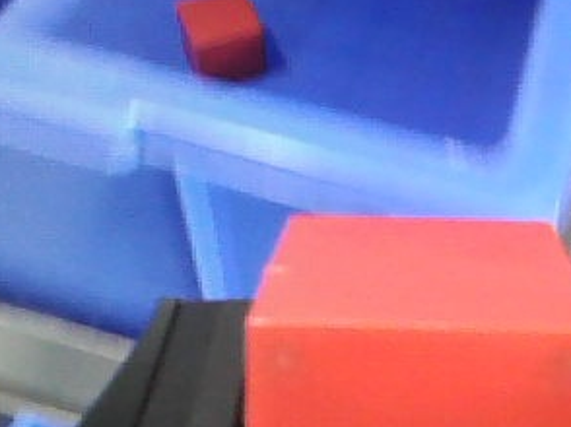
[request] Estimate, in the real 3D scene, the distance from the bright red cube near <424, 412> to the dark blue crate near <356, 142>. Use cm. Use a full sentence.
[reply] The direct distance between the bright red cube near <424, 412> and the dark blue crate near <356, 142> works out to 17.6 cm.
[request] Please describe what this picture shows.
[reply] The picture shows a close view of a red block beside a dark gripper part, with a blue plastic container and another red block behind it.
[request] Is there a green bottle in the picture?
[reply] No, there is not.
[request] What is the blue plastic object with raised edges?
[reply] It is a blue container, such as a bin or crate.
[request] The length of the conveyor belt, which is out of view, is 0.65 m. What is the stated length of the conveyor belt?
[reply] The stated length of the conveyor belt is 0.65 m.
